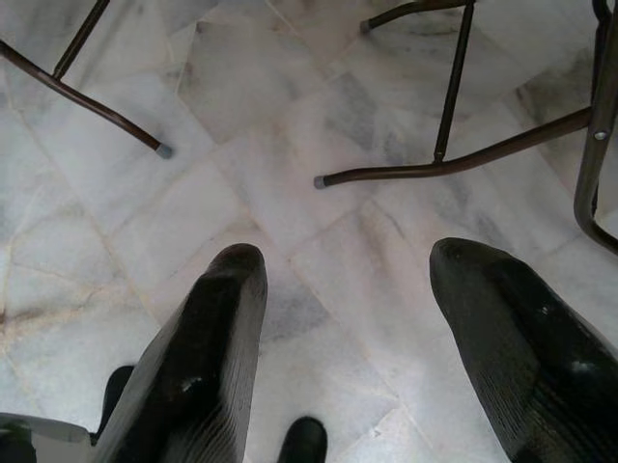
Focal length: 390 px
Is the point at <323, 169> farther from the camera than the point at <580, 207>, or is it the other way around? -> the point at <323, 169>
Judging from the image, how far is the point at <223, 107> from the point at <323, 169>? -> roughly 26 cm
How much distance separates the camera from the point at <244, 125>? -> roughly 83 cm
What distance is the point at <469, 46> from the camera at? -> roughly 89 cm
In this picture, how far from the camera is the point at <379, 30>? -> roughly 90 cm
How far off is the point at <223, 107> from whoever took this picture? -> roughly 84 cm
Tell me the distance from the camera to the point at <285, 37>. -> roughly 90 cm
